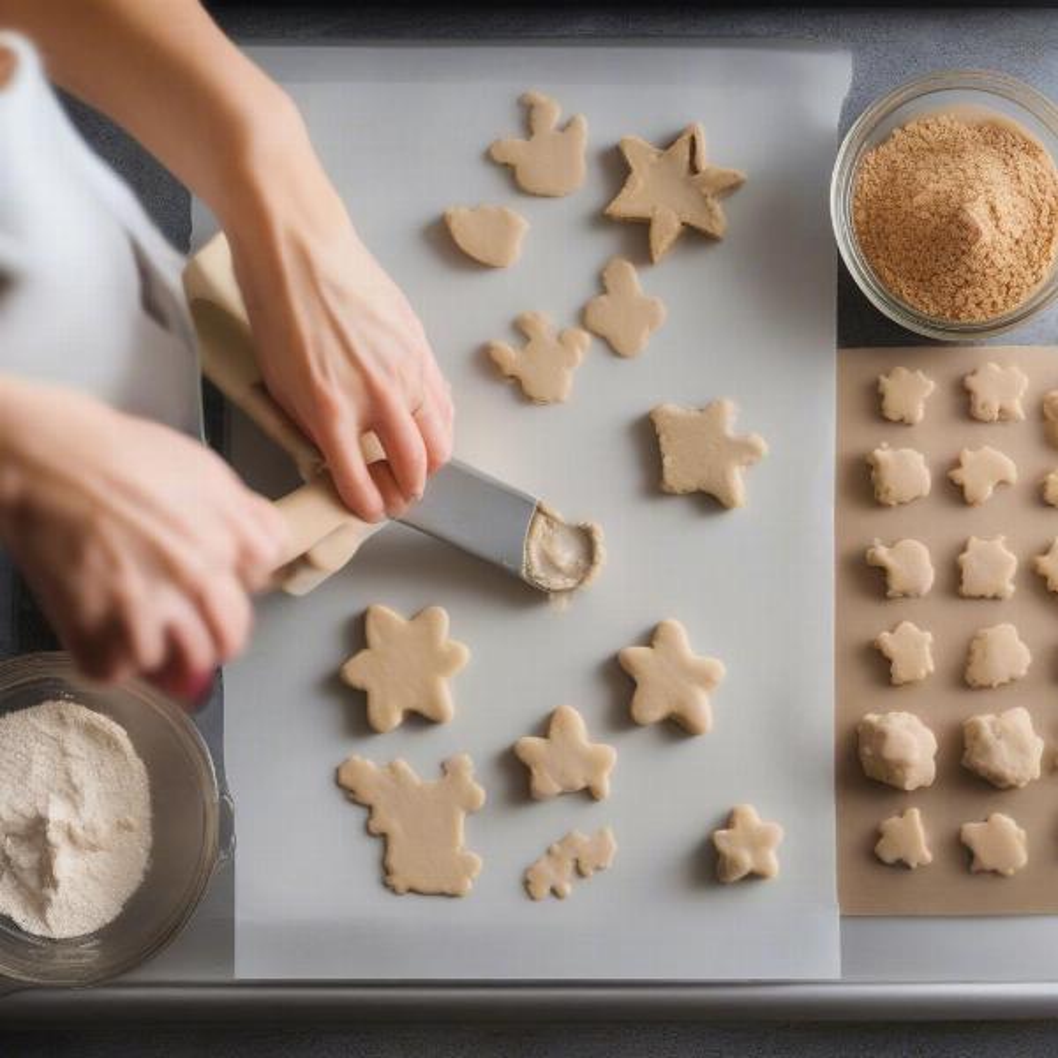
Query: What's the spatial distance between the star-shaped dough cutout at (672, 189) and the white parchment paper at (577, 469)?
Result: 13.1 centimetres.
Query: Depth reading at the dough scrap at (418, 822)?
Result: 90.5 centimetres.
Query: The star-shaped dough cutout at (672, 189): more than 200 centimetres from the lens or not? (Y/N)
Result: N.
